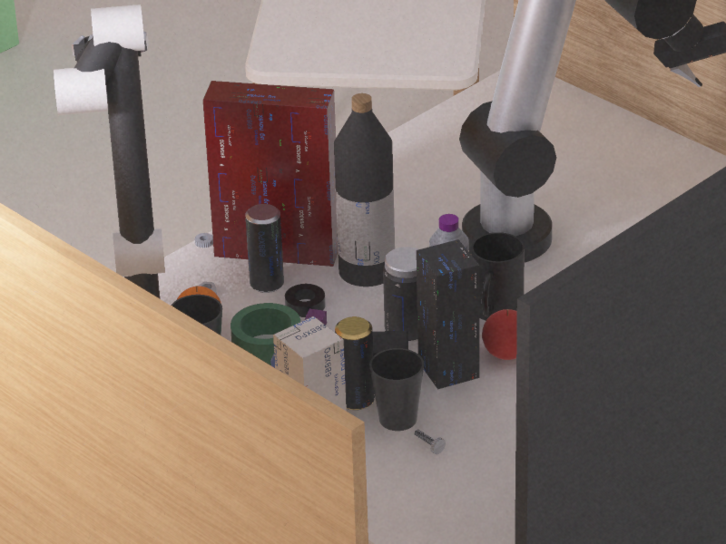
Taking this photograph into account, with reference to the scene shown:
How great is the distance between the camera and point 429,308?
3.665 meters

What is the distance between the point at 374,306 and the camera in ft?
12.774

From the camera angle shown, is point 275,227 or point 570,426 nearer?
point 570,426

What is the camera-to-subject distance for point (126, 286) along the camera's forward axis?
3040 millimetres

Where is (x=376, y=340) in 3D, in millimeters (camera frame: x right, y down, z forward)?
(19, 100, 3731)

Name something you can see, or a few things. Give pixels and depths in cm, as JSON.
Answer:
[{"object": "jar", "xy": [400, 291], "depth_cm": 376.1}, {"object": "can", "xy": [357, 361], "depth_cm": 363.0}]

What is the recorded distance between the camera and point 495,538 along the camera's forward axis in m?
3.450

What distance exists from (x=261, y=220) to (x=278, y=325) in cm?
16.1

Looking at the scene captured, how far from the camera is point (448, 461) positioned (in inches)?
141.13

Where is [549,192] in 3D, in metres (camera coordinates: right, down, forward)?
(0.301, -0.128, 4.136)

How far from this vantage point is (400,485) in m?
3.546

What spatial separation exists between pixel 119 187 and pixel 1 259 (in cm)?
50.6

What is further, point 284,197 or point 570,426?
point 284,197

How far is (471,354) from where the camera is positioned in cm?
370.8

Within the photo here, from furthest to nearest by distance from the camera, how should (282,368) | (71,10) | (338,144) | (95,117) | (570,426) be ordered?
(71,10) > (95,117) > (338,144) > (282,368) > (570,426)

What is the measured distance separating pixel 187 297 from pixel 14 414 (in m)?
0.444

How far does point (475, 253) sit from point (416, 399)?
11.53 inches

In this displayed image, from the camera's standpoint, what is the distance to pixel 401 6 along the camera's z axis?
501.6 centimetres
